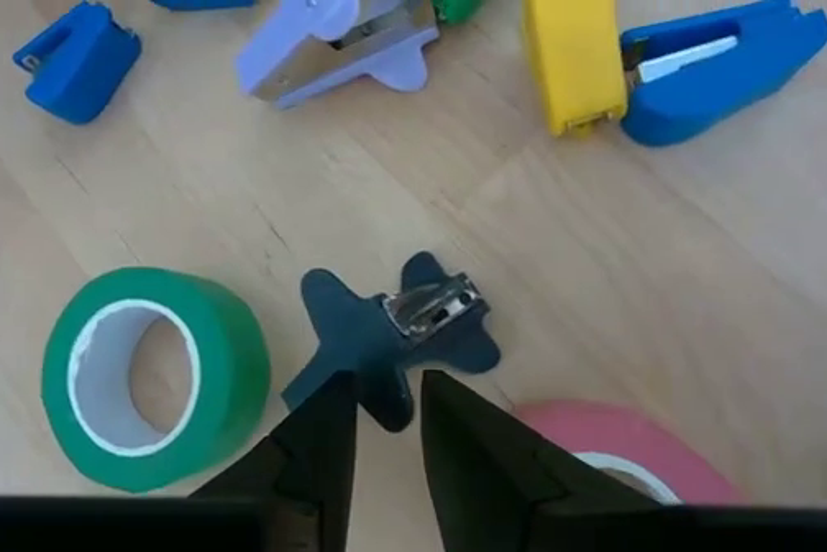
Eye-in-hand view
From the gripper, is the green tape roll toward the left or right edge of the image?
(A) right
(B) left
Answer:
(B) left
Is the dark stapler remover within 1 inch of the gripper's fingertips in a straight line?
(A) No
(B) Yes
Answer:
(B) Yes
